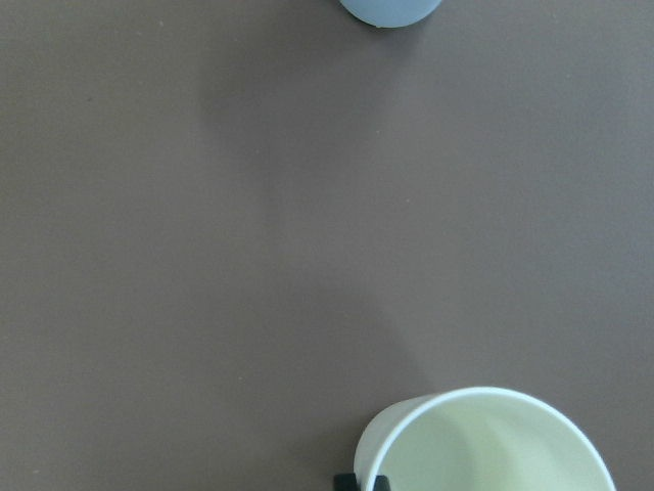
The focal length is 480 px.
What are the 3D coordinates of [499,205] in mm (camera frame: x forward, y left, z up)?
(227, -82, 21)

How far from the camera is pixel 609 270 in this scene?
228 mm

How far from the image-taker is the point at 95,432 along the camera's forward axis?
21.2 cm

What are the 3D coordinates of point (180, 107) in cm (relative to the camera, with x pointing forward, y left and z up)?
(22.1, 6.8, 6.5)

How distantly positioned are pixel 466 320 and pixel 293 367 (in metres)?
0.083

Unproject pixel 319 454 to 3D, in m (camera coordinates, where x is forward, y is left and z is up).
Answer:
(0.217, 0.004, -0.094)

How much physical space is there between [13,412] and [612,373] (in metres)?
0.276

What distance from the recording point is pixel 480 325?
0.733 ft

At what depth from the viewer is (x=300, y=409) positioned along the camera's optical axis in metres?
0.217

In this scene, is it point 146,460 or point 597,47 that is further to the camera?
point 597,47

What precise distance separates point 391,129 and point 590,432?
0.562ft

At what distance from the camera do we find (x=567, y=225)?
0.228 meters

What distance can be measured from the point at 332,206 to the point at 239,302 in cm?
6.2

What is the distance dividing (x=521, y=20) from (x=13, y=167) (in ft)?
0.819

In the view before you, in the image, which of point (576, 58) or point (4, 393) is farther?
point (576, 58)

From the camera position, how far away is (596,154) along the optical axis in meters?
0.230

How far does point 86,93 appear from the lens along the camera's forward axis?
219mm

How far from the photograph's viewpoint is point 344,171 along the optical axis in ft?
0.733

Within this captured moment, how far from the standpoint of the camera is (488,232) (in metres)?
0.226

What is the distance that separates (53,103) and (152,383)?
0.445ft
